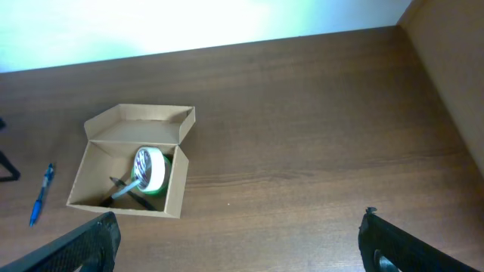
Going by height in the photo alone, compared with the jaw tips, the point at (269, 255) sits lower.
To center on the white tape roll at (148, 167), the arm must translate left.
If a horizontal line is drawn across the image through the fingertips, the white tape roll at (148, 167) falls above it.
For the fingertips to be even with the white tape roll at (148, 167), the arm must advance 0.350 metres.
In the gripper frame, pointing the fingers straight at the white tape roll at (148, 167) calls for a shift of 0.187 metres to the left and 0.193 metres down.
